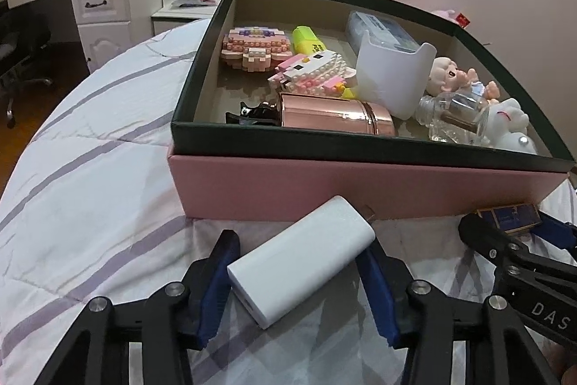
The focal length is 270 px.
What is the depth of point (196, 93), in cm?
11.0
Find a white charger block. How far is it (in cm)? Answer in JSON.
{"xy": [272, 279], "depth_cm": 7.8}
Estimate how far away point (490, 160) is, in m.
0.110
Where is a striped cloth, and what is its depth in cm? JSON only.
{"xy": [90, 218], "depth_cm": 10.6}
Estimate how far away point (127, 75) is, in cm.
17.8
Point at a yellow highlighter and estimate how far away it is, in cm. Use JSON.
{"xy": [306, 44], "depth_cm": 21.1}
